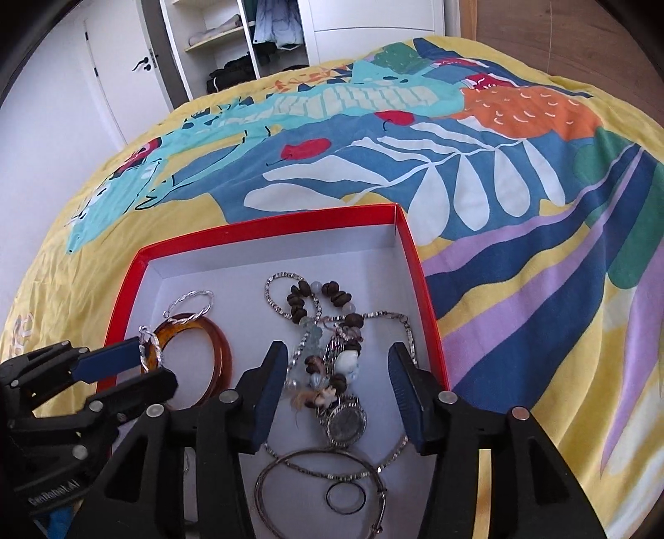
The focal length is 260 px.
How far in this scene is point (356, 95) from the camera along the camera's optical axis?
38.7 cm

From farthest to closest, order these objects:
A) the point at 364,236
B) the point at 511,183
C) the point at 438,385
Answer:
the point at 511,183 > the point at 364,236 > the point at 438,385

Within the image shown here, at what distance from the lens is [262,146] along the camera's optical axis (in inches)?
11.83

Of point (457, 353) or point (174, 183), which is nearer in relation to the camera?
point (457, 353)

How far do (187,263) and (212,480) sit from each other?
6.74 inches

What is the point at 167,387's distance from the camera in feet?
0.336

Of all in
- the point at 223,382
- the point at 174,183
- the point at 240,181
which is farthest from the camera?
the point at 174,183

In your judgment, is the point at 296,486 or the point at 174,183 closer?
the point at 296,486

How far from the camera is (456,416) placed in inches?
2.58

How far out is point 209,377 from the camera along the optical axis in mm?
137

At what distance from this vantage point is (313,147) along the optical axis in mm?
275

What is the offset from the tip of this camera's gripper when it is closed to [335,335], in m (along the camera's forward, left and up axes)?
(0.013, 0.002, 0.007)

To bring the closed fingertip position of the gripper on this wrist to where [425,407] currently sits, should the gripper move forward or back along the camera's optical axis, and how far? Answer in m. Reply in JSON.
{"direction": "back", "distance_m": 0.057}

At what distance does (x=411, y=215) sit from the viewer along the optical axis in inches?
7.28

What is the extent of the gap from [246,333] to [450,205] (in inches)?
7.00

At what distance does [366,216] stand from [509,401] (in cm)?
13.7

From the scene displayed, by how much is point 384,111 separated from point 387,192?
0.672ft

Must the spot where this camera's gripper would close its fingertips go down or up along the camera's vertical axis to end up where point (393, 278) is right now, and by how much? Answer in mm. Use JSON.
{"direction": "up", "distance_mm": 39}

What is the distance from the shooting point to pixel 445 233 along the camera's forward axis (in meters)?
0.168

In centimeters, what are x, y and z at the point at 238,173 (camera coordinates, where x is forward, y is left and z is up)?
(26.5, 11.6, 12.9)

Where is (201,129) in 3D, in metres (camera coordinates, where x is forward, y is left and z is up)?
(0.451, 0.314, 0.353)

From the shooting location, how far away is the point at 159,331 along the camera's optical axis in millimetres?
148

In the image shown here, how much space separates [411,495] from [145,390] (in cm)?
14.1

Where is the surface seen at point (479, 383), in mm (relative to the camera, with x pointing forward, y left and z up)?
(112, -74, -53)

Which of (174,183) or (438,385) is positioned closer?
(438,385)

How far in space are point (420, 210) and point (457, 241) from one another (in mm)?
43

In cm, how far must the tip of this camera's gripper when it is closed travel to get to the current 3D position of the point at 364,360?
1.6
